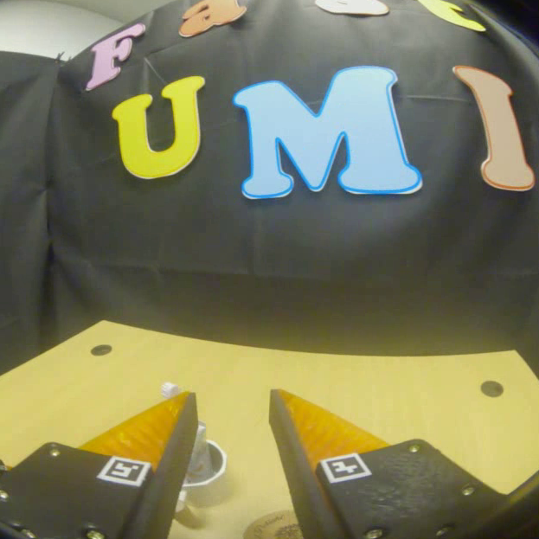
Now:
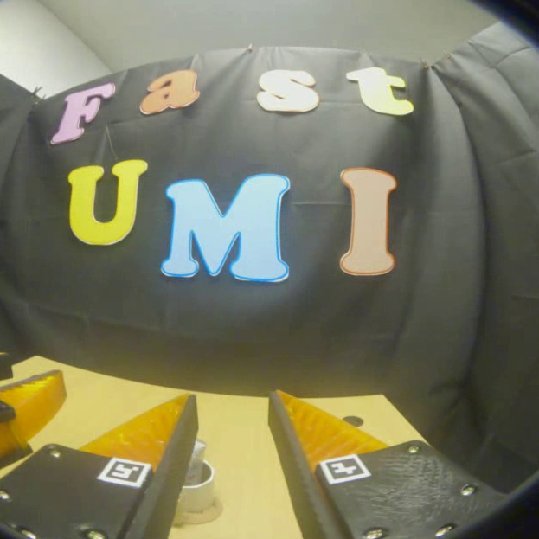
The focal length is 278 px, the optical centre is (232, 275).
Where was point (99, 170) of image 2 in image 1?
[146, 98]
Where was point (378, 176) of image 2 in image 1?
[491, 79]
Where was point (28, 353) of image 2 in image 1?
[95, 318]
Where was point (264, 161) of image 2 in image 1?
[353, 55]
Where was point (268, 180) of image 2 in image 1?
[367, 72]
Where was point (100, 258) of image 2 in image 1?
[165, 193]
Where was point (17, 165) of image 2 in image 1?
[55, 122]
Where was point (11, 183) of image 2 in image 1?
[52, 140]
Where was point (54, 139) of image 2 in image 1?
[89, 86]
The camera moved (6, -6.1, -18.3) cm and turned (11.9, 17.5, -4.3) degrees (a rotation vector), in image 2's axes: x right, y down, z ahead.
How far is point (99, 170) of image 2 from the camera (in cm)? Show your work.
In image 1: (146, 98)
Lens distortion: too large to triangulate
Depth by eye ≈ 79.7 cm
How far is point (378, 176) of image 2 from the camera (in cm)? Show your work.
In image 1: (491, 79)
Lens distortion: too large to triangulate
Depth by eye ≈ 62.2 cm
